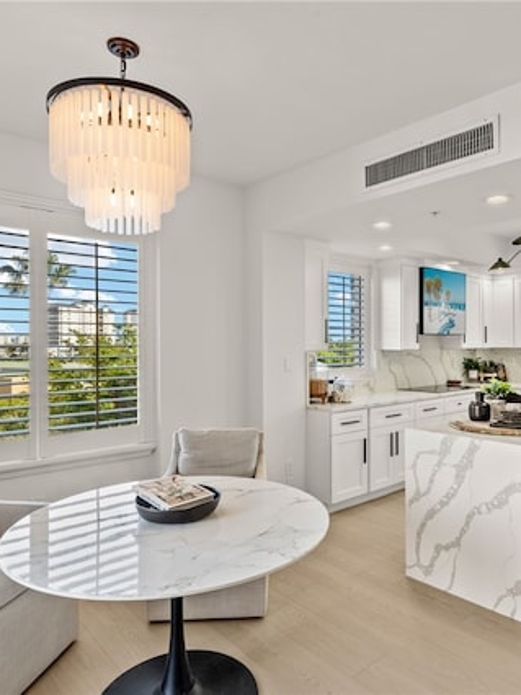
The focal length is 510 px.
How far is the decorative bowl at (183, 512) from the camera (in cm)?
193.2
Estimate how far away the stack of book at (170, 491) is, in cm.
202.3
